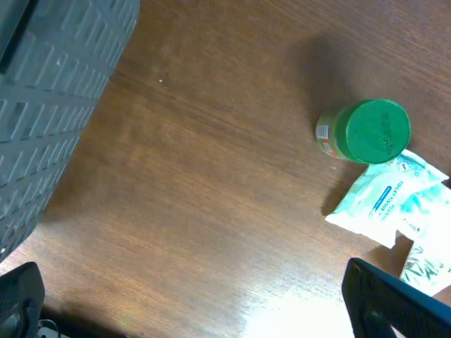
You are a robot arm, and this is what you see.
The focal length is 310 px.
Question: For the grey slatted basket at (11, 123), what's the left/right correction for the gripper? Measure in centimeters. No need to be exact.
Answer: left by 11

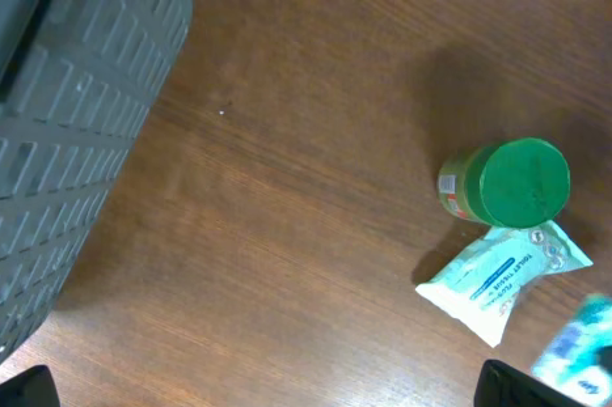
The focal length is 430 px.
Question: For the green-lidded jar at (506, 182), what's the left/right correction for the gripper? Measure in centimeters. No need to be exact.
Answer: right by 17

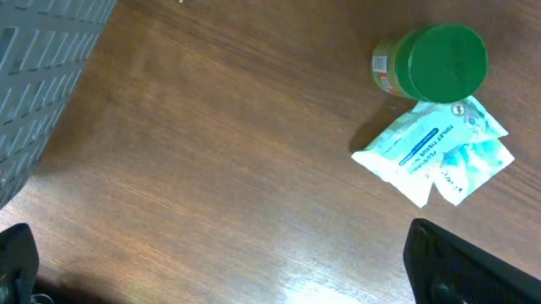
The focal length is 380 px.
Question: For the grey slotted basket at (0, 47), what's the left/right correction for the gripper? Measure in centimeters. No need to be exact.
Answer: left by 11

